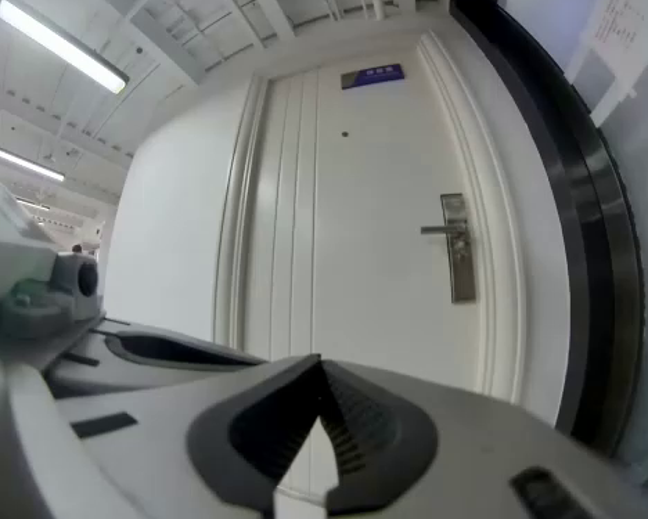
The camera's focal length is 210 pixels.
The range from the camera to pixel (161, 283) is 86.4 centimetres.
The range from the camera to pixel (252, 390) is 6.7 centimetres.
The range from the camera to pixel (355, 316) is 62.5 centimetres.
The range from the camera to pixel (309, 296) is 67.8 centimetres.
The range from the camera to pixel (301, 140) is 80.3 centimetres.
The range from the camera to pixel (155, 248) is 92.5 centimetres.
